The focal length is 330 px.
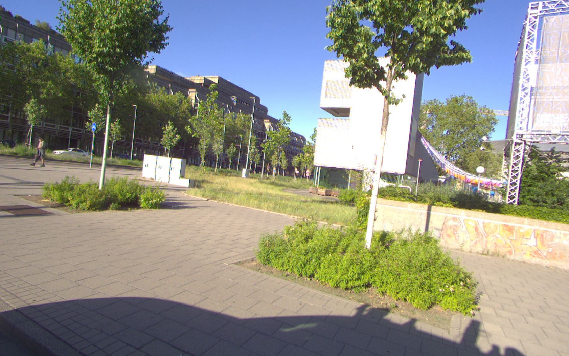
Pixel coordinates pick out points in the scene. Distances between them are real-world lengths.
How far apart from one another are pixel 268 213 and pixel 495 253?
19.8 ft

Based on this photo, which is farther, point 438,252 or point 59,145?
point 59,145

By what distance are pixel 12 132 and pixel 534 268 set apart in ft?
250

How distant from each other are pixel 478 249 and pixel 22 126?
7111cm

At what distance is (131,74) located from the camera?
882 centimetres

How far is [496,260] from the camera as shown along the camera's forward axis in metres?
7.17

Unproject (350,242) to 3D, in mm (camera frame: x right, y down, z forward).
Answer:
(1191, 1110, 5995)

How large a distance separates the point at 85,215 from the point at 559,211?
1432 cm

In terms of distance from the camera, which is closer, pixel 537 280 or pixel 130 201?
pixel 537 280

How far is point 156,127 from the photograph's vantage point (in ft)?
228

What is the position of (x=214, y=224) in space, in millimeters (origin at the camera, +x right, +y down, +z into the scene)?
(-1603, 1013, 7637)

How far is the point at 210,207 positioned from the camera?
10.1 m

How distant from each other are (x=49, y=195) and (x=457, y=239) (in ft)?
33.4

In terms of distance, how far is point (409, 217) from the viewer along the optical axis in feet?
28.0

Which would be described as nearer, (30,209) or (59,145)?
(30,209)

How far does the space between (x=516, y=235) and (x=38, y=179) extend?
1609 centimetres

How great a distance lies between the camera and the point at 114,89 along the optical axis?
8.78m

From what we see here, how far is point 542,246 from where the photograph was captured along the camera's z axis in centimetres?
724

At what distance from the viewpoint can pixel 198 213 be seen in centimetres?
861

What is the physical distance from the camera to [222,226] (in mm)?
7405

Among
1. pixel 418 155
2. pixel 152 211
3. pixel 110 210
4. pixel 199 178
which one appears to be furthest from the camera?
pixel 418 155

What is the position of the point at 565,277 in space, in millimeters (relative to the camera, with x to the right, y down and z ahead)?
(5321, 1813, 6360)

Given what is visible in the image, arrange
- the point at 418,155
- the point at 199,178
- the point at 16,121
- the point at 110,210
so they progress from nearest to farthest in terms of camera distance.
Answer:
the point at 110,210
the point at 199,178
the point at 418,155
the point at 16,121
